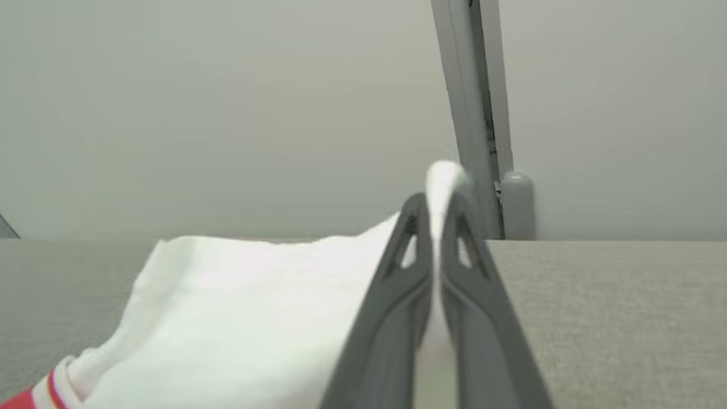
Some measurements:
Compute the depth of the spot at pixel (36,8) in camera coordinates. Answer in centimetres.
Approximately 61.7 centimetres.

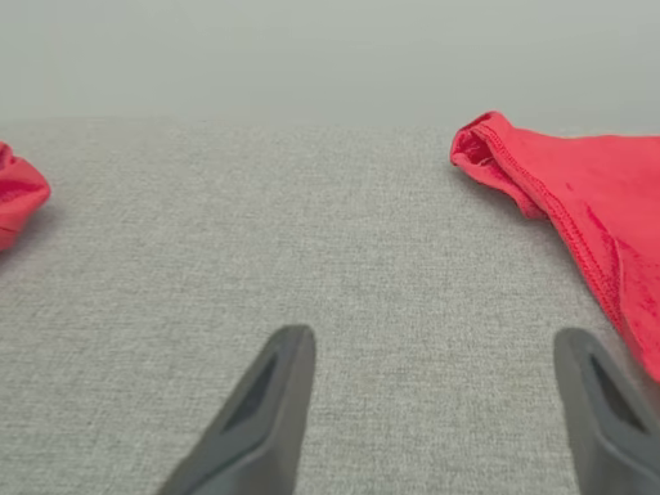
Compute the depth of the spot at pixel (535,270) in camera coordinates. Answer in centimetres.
Approximately 24.7 centimetres.

